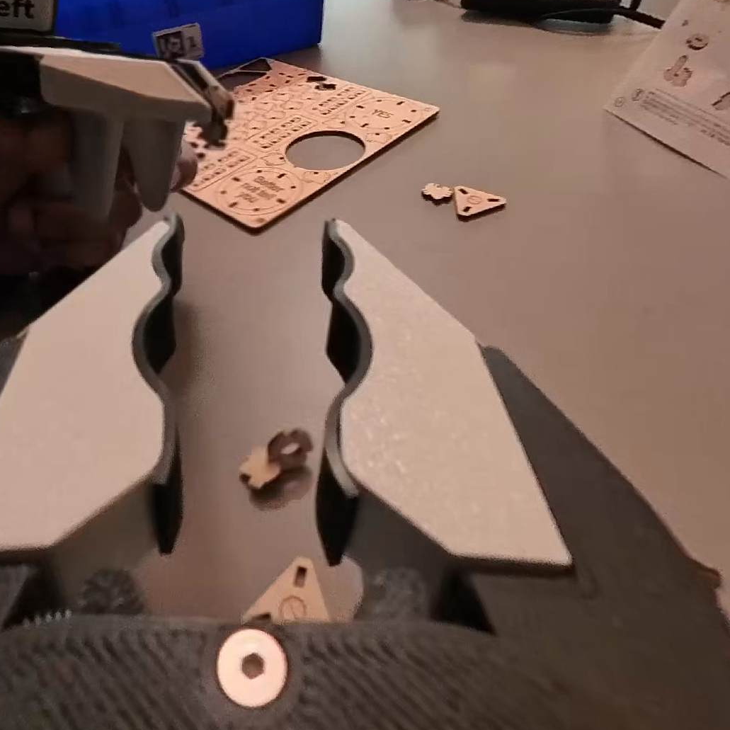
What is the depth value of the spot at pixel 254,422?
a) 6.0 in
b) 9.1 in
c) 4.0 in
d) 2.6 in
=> b)
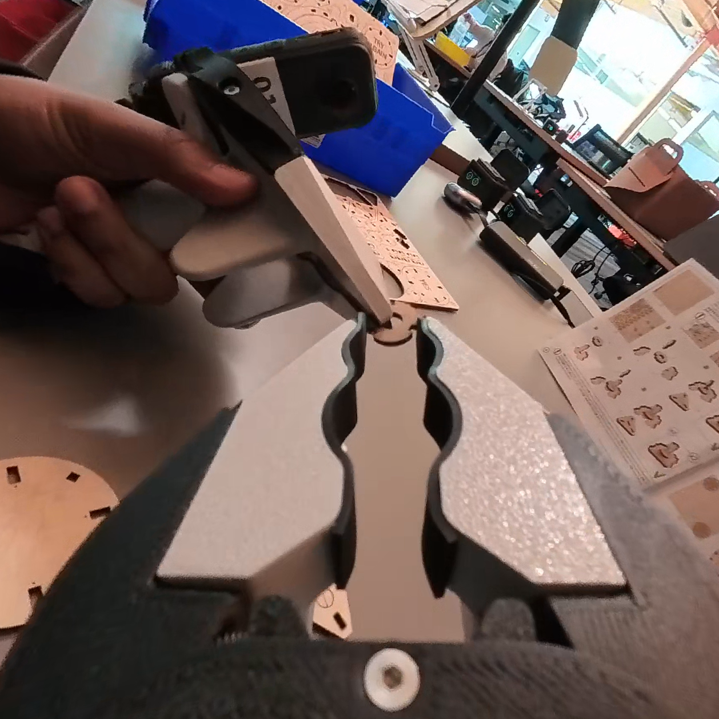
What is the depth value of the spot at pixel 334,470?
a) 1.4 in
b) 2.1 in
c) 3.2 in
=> c)
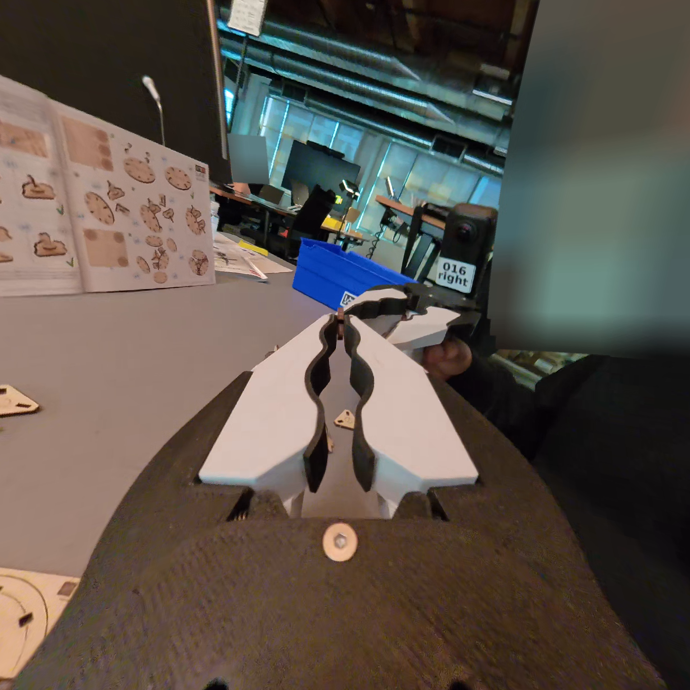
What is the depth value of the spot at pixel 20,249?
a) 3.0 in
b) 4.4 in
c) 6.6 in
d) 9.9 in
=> d)
